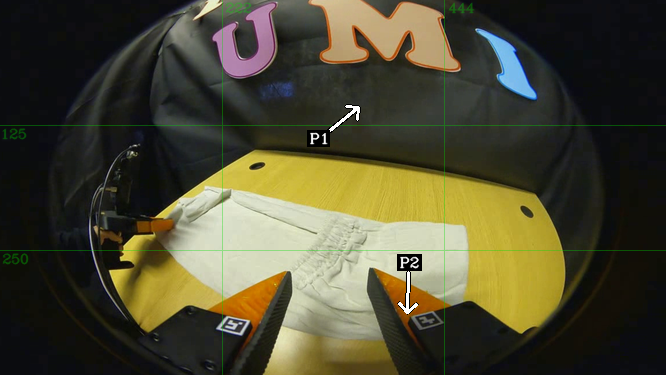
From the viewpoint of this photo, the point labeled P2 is 7.5 cm away.
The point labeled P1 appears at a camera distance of 45.4 cm.
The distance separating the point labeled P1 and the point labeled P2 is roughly 50.0 cm.
